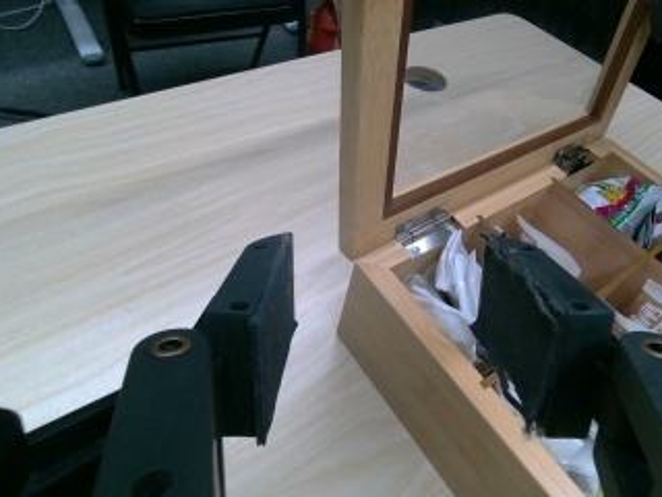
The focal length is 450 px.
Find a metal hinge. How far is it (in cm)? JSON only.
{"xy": [423, 232], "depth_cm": 23.9}
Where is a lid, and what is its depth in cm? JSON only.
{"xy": [474, 94], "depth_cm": 23.0}
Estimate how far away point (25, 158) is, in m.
0.332
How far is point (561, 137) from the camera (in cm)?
28.8
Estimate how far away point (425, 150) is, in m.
0.226
